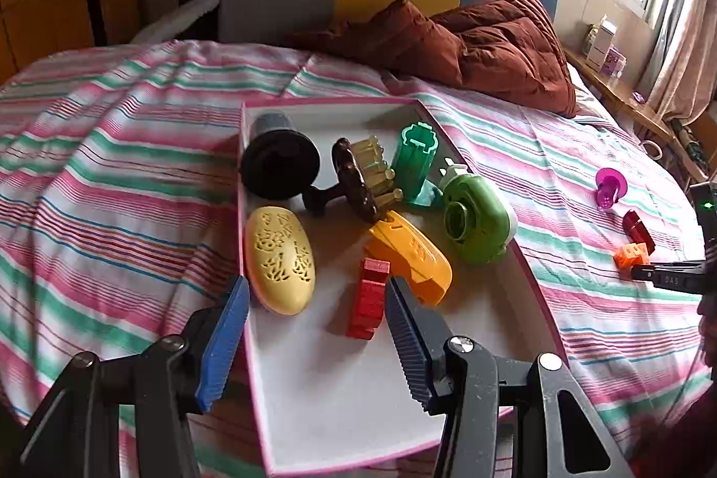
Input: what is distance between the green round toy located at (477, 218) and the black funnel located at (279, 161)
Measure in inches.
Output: About 5.8 inches
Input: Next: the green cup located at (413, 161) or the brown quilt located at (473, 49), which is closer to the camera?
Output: The green cup
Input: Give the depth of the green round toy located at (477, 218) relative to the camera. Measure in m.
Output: About 0.194 meters
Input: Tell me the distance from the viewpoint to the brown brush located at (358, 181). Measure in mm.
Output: About 201 millimeters
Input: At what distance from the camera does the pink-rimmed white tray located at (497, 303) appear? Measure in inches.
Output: About 7.7 inches
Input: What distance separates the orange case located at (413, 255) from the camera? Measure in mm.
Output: About 192 millimeters
